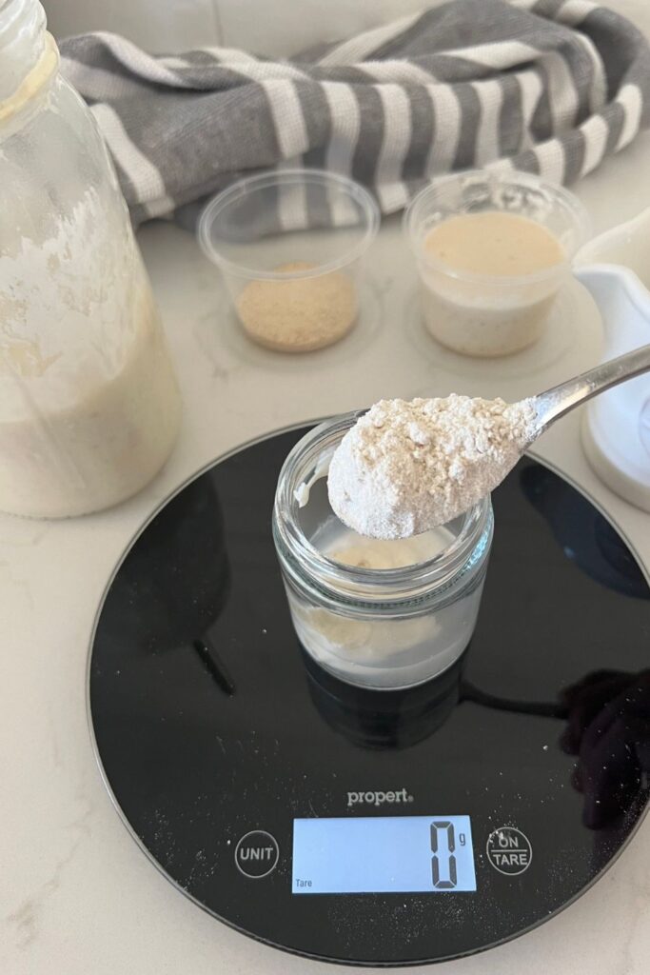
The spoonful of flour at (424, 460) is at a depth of 32.3 centimeters.
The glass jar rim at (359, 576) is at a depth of 33.4 centimeters.
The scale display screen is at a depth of 34.3 centimeters.
